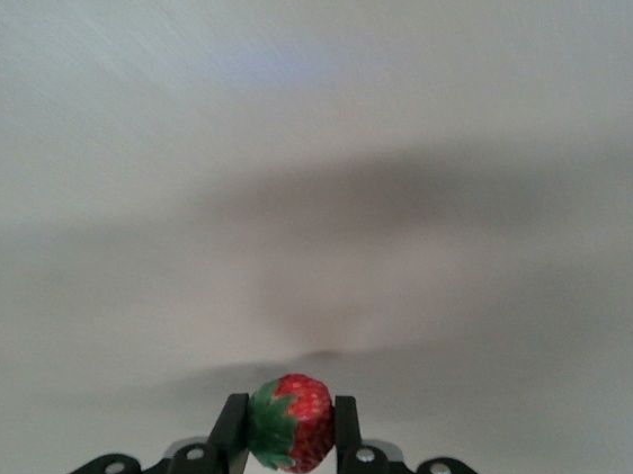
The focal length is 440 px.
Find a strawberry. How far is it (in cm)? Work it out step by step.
Position in the image: (291, 421)
Opposite edges: (290, 374), (290, 472)
Span in the image = 472 - 374 = 98 px
Real span ≈ 3.1 cm
Distance from the camera = focal length * real span / span in the image = 440 * 3.1 / 98 = 13.9 cm
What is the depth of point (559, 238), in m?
0.165
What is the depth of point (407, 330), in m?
0.177
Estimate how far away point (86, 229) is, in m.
0.163
